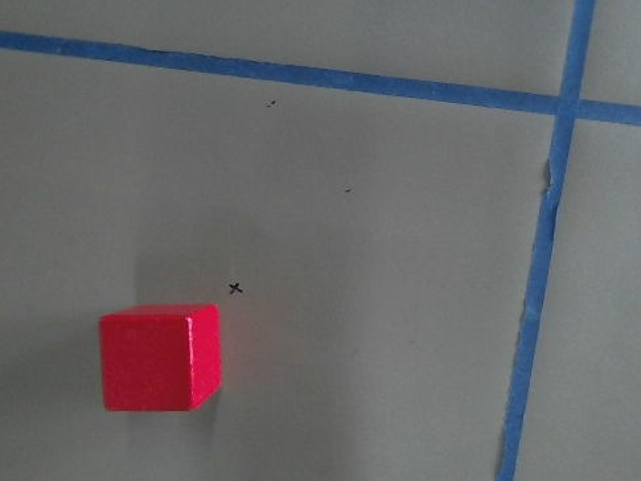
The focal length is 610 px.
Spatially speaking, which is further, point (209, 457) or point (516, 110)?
point (209, 457)

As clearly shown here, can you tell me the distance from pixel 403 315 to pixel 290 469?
0.112 metres

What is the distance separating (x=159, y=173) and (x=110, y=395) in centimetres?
12.7

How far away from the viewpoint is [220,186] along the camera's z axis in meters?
0.352

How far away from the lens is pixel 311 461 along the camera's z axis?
1.145 ft

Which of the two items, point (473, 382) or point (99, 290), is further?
point (99, 290)

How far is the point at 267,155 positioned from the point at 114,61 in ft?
0.342

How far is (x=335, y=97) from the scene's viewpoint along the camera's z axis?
13.52 inches

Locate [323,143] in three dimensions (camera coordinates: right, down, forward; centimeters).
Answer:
(0.1, -5.4, 34.5)

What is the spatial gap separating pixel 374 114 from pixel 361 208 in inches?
2.06

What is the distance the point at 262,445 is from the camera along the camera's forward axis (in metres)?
0.352

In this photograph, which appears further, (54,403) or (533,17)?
(54,403)

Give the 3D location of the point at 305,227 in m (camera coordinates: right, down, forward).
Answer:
(-0.008, -0.007, 0.347)

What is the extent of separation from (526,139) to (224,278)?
0.607ft

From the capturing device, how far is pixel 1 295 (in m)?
0.368

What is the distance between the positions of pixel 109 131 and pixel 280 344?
6.24 inches

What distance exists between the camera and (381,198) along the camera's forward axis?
1.121ft

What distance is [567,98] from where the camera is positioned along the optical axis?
330mm

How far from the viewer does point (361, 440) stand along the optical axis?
1.134 feet

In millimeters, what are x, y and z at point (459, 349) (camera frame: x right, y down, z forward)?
(78, 61, 339)

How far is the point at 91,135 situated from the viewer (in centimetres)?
36.0
